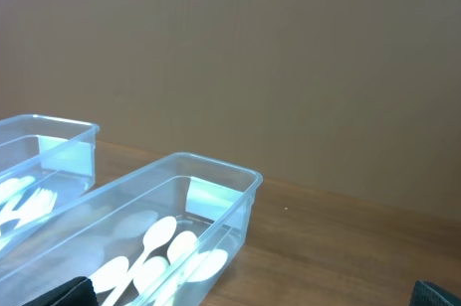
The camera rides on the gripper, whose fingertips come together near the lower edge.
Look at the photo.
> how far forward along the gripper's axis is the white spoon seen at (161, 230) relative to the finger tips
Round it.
11 in
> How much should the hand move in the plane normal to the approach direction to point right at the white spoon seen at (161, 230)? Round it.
left: 5 in and down: 6 in
